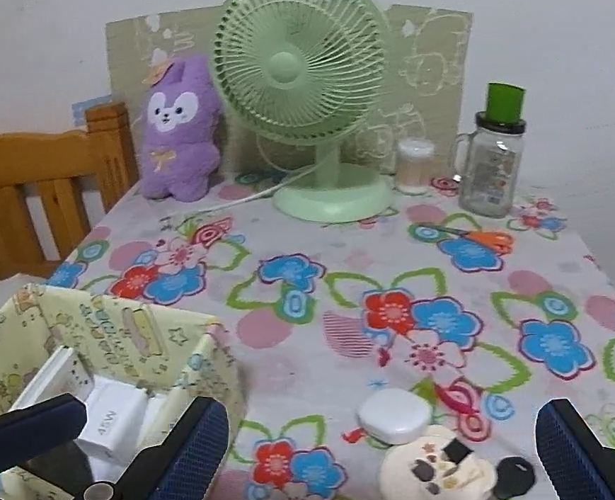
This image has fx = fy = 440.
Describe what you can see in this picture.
A table with a floral cover holds a green fan, a purple plush toy, a glass jar with a handle, orange-handled scissors, a patterned box with a white charger in it and a few small items, with a wooden chair to the left.
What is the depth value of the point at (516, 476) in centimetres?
It's 25.2 cm away.
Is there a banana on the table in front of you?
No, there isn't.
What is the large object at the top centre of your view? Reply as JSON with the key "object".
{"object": "green electric fan"}
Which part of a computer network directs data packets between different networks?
A router.
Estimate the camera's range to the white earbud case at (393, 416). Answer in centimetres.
The white earbud case at (393, 416) sits about 28.7 cm away.
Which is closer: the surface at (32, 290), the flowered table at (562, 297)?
The surface at (32, 290) is the nearer one.
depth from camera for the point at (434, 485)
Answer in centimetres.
Roughly 25.1 cm.
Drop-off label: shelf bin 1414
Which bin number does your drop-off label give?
The label gives bin number 1414.
